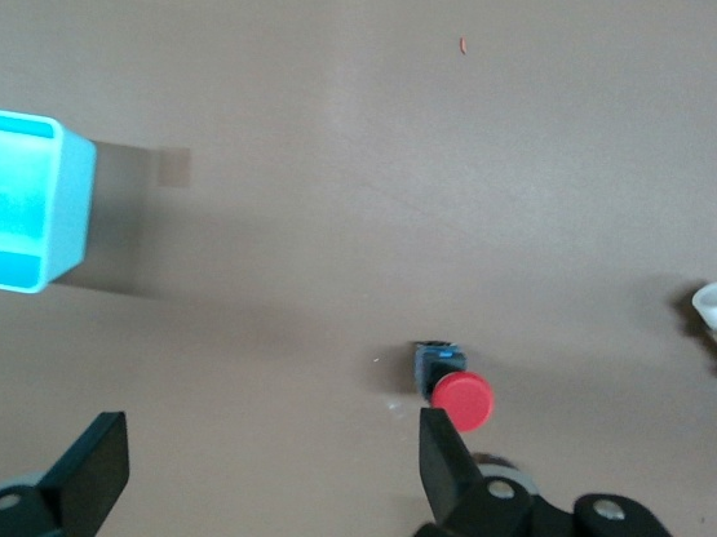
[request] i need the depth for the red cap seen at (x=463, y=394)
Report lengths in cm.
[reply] 30.6 centimetres
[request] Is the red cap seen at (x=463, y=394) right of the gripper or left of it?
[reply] right
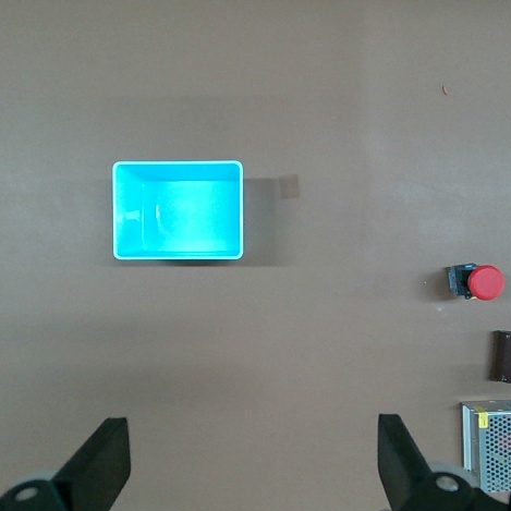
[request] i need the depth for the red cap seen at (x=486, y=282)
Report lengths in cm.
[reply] 45.6 centimetres
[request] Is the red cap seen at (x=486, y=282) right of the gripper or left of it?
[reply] right
